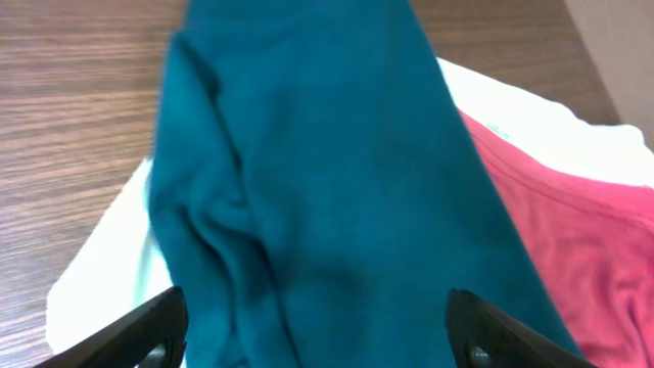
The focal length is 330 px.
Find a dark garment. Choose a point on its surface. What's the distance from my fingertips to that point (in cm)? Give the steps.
Where the fingertips would meet: pixel (323, 305), depth ≈ 9.5 cm
Dark garment: pixel (328, 214), depth ≈ 15.9 cm
Forward = object depth - fingertip depth = 15.9 - 9.5 = 6.4 cm
Right of the fingertips ≈ 0.3 cm
Down from the fingertips ≈ -2.0 cm
Distance = sqrt(forward^2 + right^2 + down^2) = sqrt(6.4^2 + 0.3^2 + (-2.0)^2) = 6.7 cm
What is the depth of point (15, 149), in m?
0.14
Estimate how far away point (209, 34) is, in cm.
17.1
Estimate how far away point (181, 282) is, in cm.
13.4
